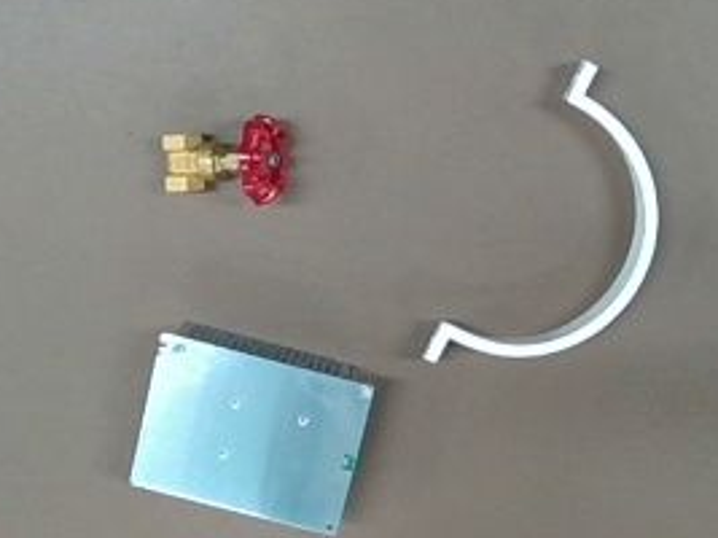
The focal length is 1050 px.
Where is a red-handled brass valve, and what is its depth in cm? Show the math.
Position in the image: (197, 160)
Edges: (168, 158), (289, 158)
Apparent span = 289 - 168 = 121 px
Actual span ≈ 7.2 cm
Distance from the camera = focal length * actual span / apparent span = 1050 * 7.2 / 121 = 62.5 cm
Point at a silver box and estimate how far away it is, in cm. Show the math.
Position in the image: (251, 426)
Edges: (149, 400), (358, 454)
Apparent span = sqrt((358 - 149)^2 + (454 - 400)^2) = 216 px
Actual span ≈ 12.8 cm
Distance from the camera = focal length * actual span / apparent span = 1050 * 12.8 / 216 = 62.2 cm
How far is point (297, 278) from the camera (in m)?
0.644
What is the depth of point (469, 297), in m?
0.640
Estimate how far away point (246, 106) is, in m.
0.629
